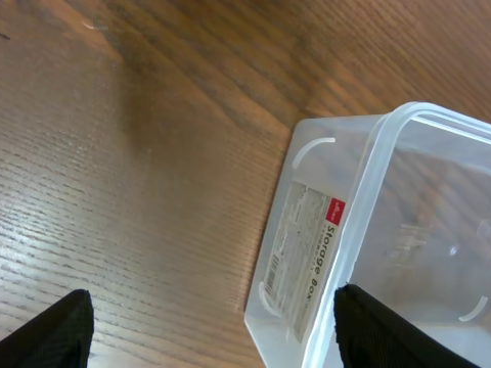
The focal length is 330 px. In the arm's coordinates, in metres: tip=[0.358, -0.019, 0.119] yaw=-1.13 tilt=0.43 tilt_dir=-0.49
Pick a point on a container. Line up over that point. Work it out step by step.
Container: pixel (410, 215)
Where the gripper would land: (153, 197)
Error right in the picture ≈ 0.225 m
Error up in the picture ≈ -0.032 m
Picture right, in the arm's axes = (cos(yaw), sin(yaw)) = (cos(-1.13), sin(-1.13)) = (0.427, -0.904)
Picture up, in the arm's axes = (-sin(yaw), cos(yaw)) = (0.904, 0.427)
Move = error right × picture right + error up × picture up = 0.225 × (0.427, -0.904) + (-0.032) × (0.904, 0.427) = (0.067, -0.217) m
New position = tip + move = (0.358, -0.019) + (0.067, -0.217) = (0.425, -0.236) m
Distance to move = √(0.067² + (-0.217)²) = 0.227 m
Lined up before the move (within 0.02 m)? 0.227 ≥ 0.02, so no
